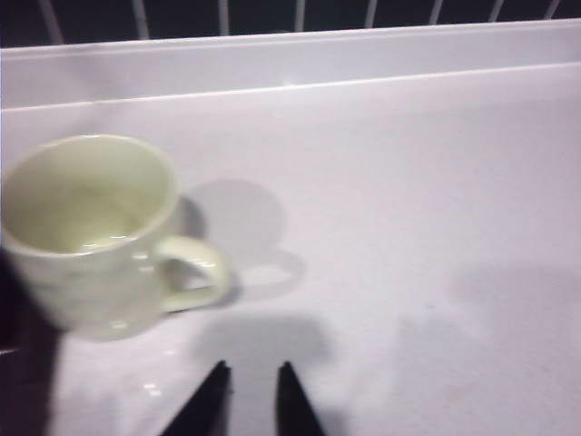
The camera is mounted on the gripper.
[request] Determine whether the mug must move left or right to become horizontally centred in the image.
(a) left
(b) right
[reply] b
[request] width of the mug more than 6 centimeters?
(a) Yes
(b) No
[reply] a
